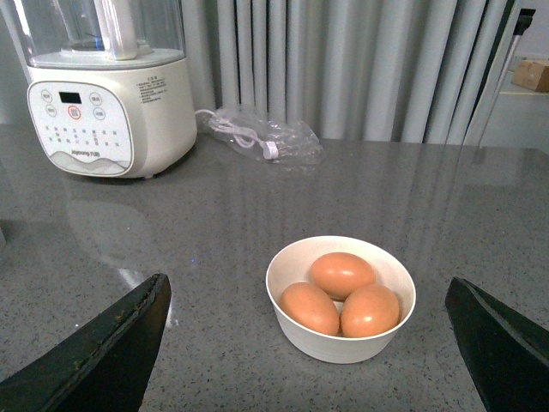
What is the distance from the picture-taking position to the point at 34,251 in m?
0.37

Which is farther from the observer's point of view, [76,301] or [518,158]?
[518,158]

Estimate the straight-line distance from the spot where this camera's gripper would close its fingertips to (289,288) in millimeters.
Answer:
181

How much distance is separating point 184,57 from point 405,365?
1.663ft

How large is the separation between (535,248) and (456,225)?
84mm

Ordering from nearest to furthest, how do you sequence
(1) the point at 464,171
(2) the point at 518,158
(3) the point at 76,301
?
(3) the point at 76,301
(1) the point at 464,171
(2) the point at 518,158

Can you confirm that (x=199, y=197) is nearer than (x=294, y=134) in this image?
Yes

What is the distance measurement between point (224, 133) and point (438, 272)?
468 millimetres

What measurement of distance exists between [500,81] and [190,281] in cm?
64.2

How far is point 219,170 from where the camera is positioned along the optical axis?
55.5 cm

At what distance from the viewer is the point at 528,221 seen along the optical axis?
433 mm

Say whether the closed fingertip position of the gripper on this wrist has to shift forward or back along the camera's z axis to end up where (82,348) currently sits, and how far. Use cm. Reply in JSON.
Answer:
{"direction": "back", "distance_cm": 3.2}

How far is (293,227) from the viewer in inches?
16.51

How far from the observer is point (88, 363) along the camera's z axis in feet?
0.21

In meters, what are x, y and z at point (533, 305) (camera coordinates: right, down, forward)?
(0.238, 0.087, 0.312)

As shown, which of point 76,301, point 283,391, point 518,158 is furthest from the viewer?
point 518,158

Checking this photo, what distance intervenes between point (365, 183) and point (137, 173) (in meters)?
0.34

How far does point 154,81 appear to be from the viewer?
45.9 centimetres

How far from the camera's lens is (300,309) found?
0.834ft

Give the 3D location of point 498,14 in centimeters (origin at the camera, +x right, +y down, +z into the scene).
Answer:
(36.6, -32.2, 55.4)

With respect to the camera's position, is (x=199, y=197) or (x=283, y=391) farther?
(x=199, y=197)

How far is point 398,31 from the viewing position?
0.59 meters

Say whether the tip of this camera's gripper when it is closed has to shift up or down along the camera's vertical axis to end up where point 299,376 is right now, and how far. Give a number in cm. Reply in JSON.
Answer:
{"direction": "down", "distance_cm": 10.0}

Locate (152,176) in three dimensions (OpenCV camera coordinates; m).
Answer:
(-0.191, -0.053, 0.529)

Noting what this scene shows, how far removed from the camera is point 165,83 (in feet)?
1.56

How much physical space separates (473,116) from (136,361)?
736 millimetres

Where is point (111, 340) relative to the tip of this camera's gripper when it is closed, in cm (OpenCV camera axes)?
(-4.2, 0.5, -2.9)
